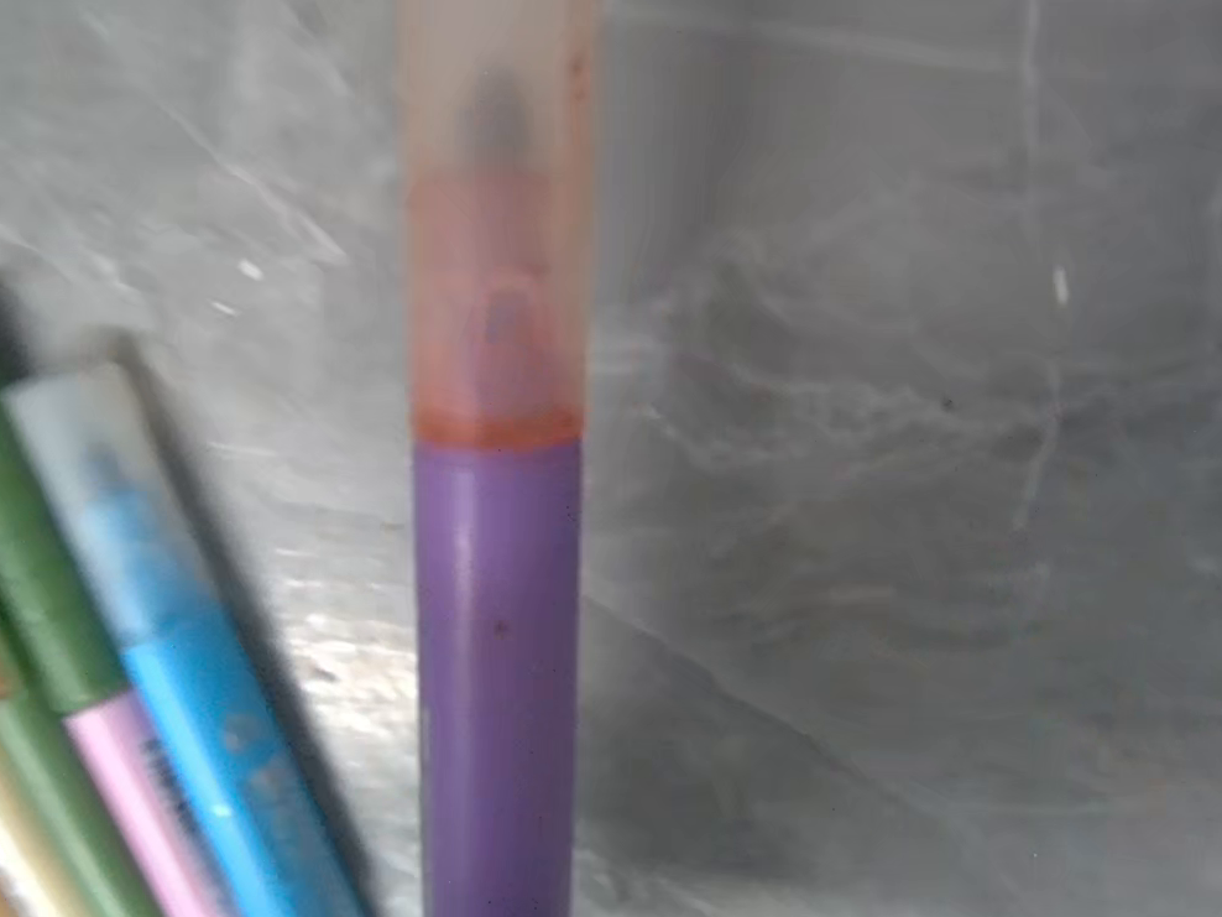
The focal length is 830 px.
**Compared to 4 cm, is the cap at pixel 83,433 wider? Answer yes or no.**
no

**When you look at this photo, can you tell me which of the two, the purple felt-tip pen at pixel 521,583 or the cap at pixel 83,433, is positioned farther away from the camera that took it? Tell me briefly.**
The cap, by depth.

